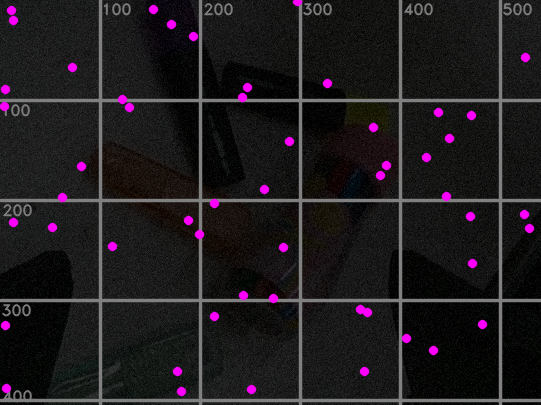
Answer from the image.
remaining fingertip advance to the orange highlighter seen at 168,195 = 3.9 inches
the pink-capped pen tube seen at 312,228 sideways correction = 1.4 inches right
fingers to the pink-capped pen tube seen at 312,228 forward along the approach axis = 3.3 inches
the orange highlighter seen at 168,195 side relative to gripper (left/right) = left
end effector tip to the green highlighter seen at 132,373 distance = 5.1 inches
